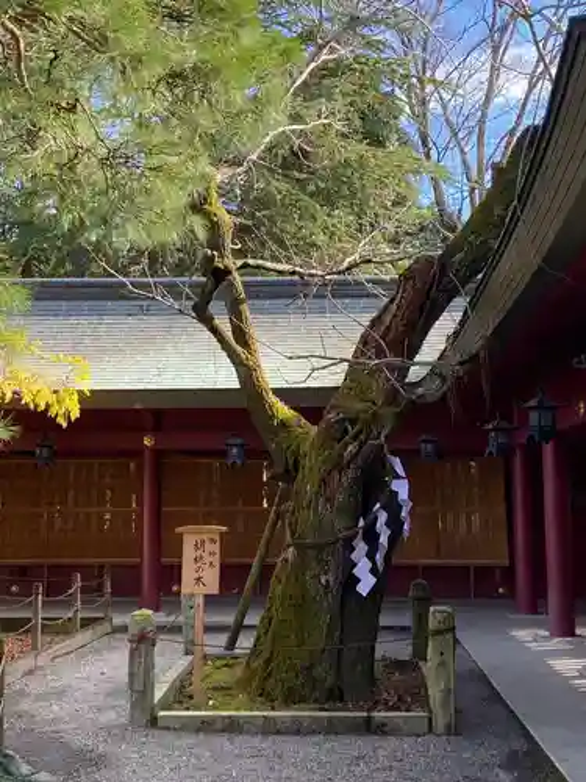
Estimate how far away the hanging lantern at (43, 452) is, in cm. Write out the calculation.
Edges: (44, 439), (44, 466)
Real size ≈ 34.1 cm
Size in pixels = 466 - 439 = 27 px
Focal length ≈ 920 px
Distance from the camera = focal length * real size / size in pixels = 920 * 34.1 / 27 = 1161.9 cm
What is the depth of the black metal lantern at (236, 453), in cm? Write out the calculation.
Edges: (235, 437), (235, 466)
Real size ≈ 35.0 cm
Size in pixels = 466 - 437 = 29 px
Distance from the camera = focal length * real size / size in pixels = 920 * 35.0 / 29 = 1110.3 cm
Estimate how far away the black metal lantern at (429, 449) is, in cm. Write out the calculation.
Edges: (429, 435), (429, 460)
Real size ≈ 30.0 cm
Size in pixels = 460 - 435 = 25 px
Distance from the camera = focal length * real size / size in pixels = 920 * 30.0 / 25 = 1104.0 cm
